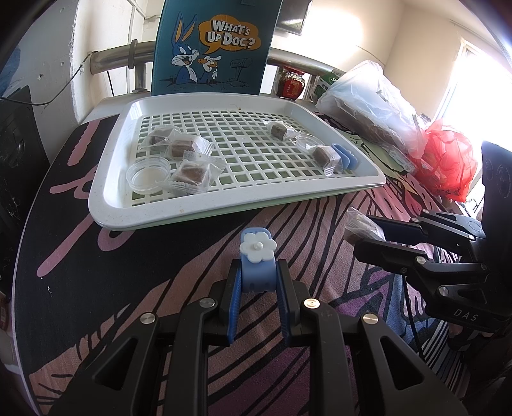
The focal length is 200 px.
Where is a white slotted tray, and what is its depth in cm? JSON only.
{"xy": [267, 171], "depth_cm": 20.0}
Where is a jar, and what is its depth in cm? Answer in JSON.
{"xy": [288, 81], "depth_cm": 46.3}
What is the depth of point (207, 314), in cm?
7.4
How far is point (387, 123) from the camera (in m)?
0.393
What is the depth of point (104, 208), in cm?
9.8
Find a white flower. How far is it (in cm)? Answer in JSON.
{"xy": [258, 247], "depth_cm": 11.7}
